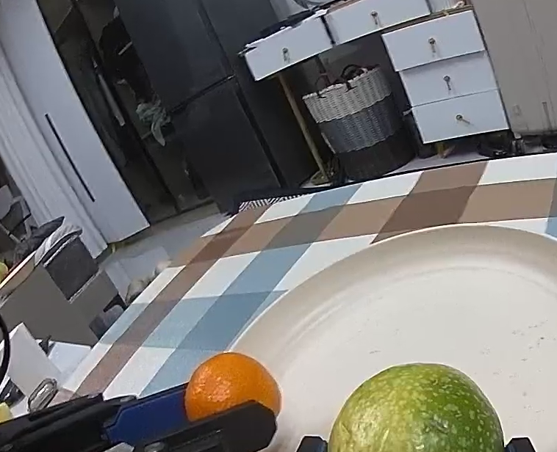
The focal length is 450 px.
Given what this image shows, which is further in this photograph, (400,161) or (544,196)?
(400,161)

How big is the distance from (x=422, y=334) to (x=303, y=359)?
7.0 centimetres

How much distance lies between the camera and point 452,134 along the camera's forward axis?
161.7 cm

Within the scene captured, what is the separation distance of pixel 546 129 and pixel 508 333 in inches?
59.33

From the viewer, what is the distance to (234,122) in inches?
84.37

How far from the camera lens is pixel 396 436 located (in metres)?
0.087

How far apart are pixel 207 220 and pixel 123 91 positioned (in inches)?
38.47

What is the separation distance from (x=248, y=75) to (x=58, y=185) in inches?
82.47

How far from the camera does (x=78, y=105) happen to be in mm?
2807

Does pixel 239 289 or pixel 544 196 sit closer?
pixel 544 196

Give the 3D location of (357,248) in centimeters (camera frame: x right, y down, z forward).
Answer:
(6.0, 1.7, 34.1)

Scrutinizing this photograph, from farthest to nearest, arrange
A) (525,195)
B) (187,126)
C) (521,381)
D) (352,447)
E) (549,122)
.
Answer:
1. (187,126)
2. (549,122)
3. (525,195)
4. (521,381)
5. (352,447)

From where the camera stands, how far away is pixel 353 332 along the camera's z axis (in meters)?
0.241

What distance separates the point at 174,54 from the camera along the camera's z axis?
82.52 inches

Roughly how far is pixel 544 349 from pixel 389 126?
172.9 centimetres

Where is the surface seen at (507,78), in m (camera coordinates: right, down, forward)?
(0.738, -0.560, 1.379)

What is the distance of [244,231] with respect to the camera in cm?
51.8

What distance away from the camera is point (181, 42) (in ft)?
6.674

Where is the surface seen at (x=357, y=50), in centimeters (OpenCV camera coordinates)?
(32.2, -87.1, 207.7)

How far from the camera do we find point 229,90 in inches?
80.66

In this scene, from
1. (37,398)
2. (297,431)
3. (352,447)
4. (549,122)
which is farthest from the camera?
(549,122)

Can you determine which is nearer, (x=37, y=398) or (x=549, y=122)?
(x=37, y=398)

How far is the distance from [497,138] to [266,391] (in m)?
1.637
